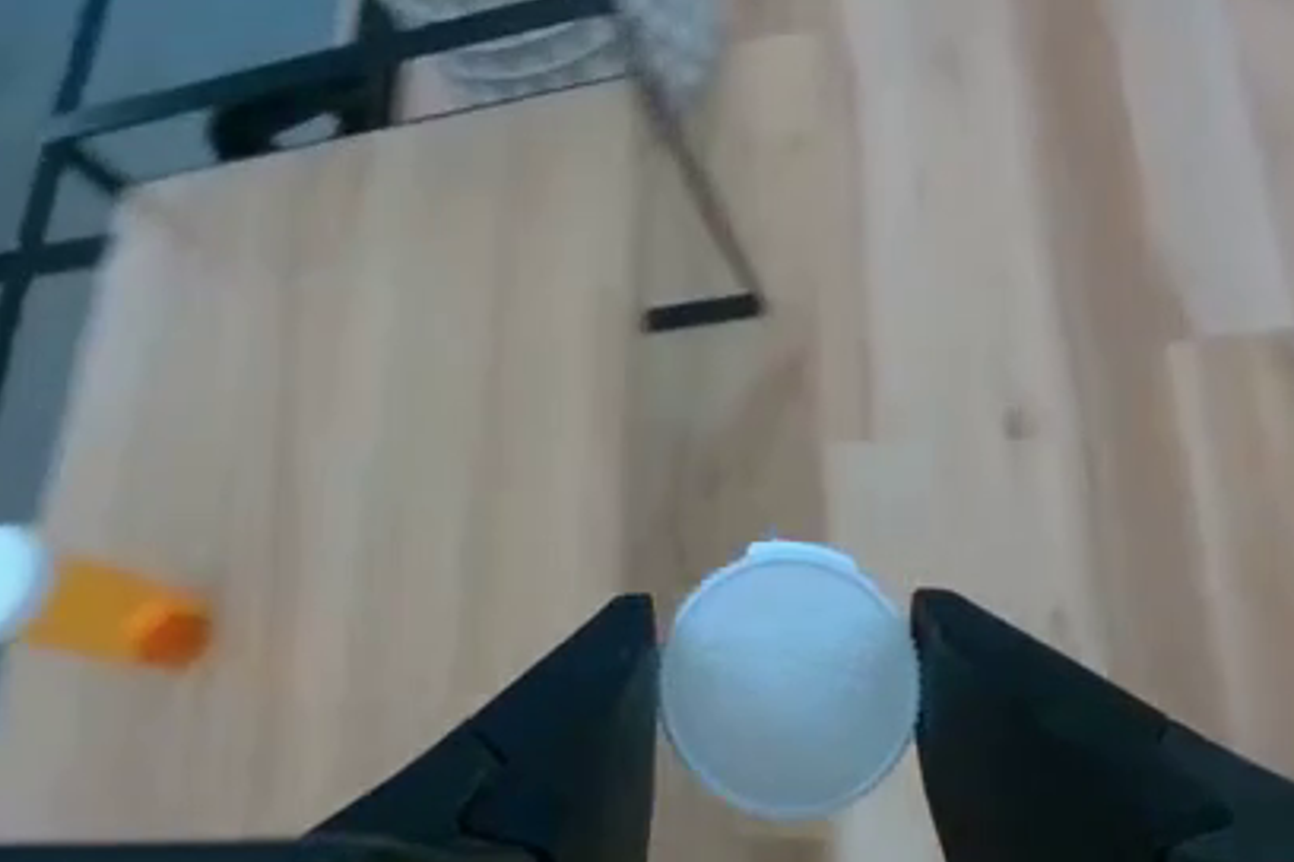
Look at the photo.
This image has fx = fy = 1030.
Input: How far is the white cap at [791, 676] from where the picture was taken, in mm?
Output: approx. 100 millimetres
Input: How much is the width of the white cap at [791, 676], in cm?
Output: approx. 2.5 centimetres
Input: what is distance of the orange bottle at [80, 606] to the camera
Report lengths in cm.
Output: approx. 24.8 centimetres
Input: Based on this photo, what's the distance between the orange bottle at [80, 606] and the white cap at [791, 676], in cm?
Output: approx. 21.7 centimetres
